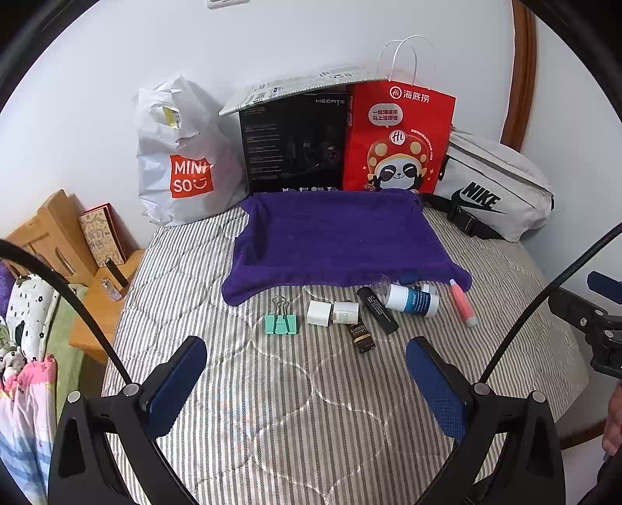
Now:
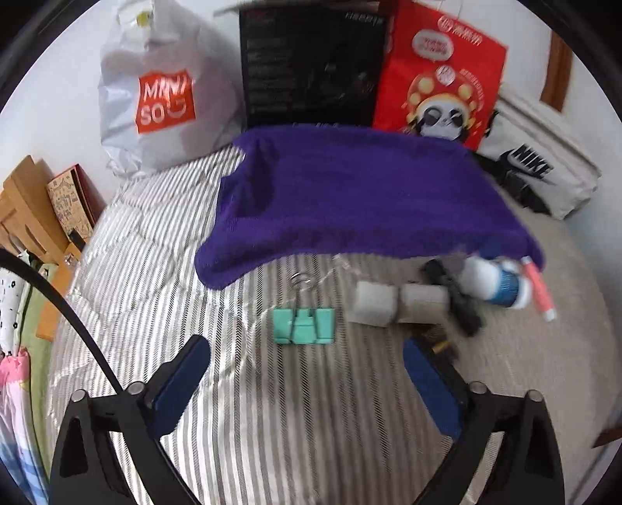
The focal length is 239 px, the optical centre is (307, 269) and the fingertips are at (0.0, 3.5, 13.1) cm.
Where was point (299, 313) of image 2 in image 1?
[278, 317]
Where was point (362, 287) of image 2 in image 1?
[311, 304]
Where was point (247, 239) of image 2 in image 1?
[251, 278]
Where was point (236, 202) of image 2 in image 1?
[244, 255]
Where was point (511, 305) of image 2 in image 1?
[425, 315]
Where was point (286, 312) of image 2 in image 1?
[271, 317]
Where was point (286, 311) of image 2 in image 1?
[271, 316]
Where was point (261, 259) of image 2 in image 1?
[260, 289]
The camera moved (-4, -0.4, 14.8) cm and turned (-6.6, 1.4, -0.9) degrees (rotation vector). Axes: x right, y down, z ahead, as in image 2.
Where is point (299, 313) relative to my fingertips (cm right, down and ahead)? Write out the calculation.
Match in image 1: (278, 317)
Lens distortion: small
Without the rotation = (278, 317) rotated by (6.6, -1.4, 0.9) degrees = (272, 288)
Shift in x = 272 - 299 = -27 px
Pixels from centre = 272 - 307 = -35 px
Depth = (focal length * move right - pixels from centre * move ahead) / shift = (239 * (-4) - (-35) * 14.8) / (-27) = (-956 - (-518)) / (-27) = -438 / (-27) = 16.2 cm
Right of the camera = (x - centre x) * depth / focal length = (299 - 307) * 16.2 / 239 = -0.5 cm
Down from the camera = (y - centre y) * depth / focal length = (313 - 269) * 16.2 / 239 = 3.0 cm
Offset = (right, down, depth) - fingertips = (-0.5, 3.0, 16.2) - (0.0, 3.5, 13.1) = (-0.5, -0.5, 3.1) cm
If I closed now, would that point be between the fingertips? no
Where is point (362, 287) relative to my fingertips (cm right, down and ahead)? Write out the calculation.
Match in image 1: (311, 304)
Lens distortion: small
Without the rotation = (311, 304) rotated by (6.6, -1.4, 0.9) degrees = (305, 276)
Shift in x = 305 - 362 = -57 px
Pixels from centre = 305 - 307 = -2 px
Depth = (focal length * move right - pixels from centre * move ahead) / shift = (239 * (-4) - (-2) * 14.8) / (-57) = (-956 - (-29.6)) / (-57) = -926.4 / (-57) = 16.3 cm
Right of the camera = (x - centre x) * depth / focal length = (362 - 307) * 16.3 / 239 = 3.8 cm
Down from the camera = (y - centre y) * depth / focal length = (287 - 269) * 16.3 / 239 = 1.2 cm
Offset = (right, down, depth) - fingertips = (3.8, 1.2, 16.3) - (0.0, 3.5, 13.1) = (3.8, -2.3, 3.2) cm
If I closed now, would that point be between the fingertips? no
